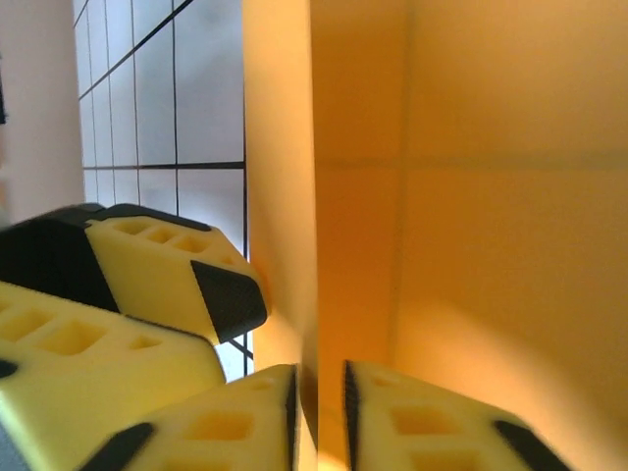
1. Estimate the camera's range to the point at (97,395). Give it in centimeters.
about 7.4 centimetres
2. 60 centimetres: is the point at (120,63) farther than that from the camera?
no
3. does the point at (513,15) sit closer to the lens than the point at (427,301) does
yes
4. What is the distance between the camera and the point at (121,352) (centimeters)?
about 7.7 centimetres
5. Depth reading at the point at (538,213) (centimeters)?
about 9.0 centimetres
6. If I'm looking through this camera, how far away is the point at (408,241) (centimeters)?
about 12.0 centimetres
